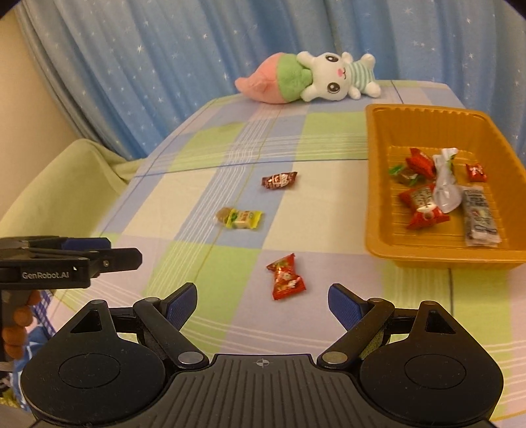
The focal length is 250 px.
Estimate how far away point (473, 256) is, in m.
0.138
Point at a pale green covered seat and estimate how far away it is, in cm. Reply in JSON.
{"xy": [65, 184], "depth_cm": 95.4}
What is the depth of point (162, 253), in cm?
34.7
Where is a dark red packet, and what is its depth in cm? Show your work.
Location: (279, 180)
Opposite edges: (261, 184), (295, 178)
Size in pixels = √((295 − 261)² + (184 − 178)²) = 35 px
Physical size ≈ 5.1 cm
Distance = focal length × physical size ÷ size in pixels = 250 × 5.1 ÷ 35 = 36.4 cm
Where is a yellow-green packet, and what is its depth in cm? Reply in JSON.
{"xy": [244, 220], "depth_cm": 32.2}
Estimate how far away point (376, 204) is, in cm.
20.3
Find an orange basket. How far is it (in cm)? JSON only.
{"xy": [375, 184], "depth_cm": 21.8}
